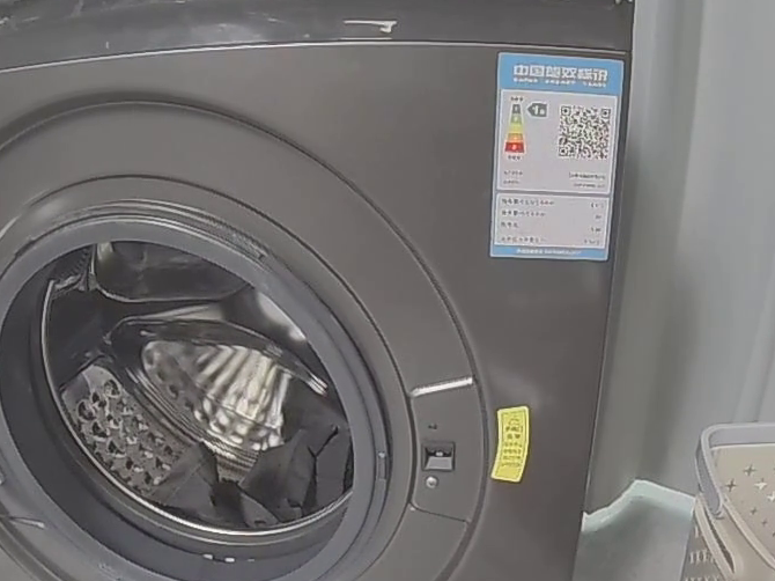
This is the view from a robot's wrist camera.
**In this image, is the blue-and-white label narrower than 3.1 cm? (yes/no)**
no

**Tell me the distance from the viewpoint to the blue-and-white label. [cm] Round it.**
31 cm

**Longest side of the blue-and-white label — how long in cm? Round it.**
11 cm

